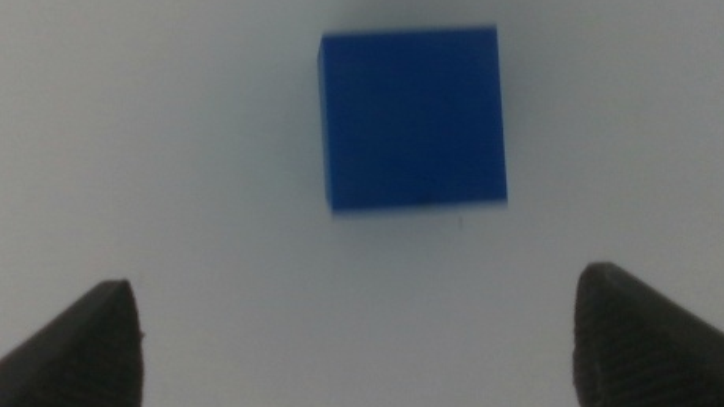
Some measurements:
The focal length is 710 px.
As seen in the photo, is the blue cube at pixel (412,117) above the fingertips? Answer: Yes.
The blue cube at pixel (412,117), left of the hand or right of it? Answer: Right, that's it.
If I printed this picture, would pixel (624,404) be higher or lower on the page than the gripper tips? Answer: Pixel (624,404) is lower in the picture.
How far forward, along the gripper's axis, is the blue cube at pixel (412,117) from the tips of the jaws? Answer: 3.5 in.
